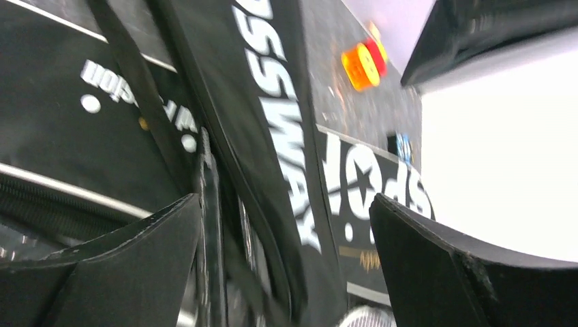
Would the hand remain short of the thin black strap located at (137,75) following a 9 inches forward move along its axis?
No

How far does the thin black strap located at (137,75) sit to either side of the jaws in inches? Tell me briefly.
Something like 4.5 inches left.

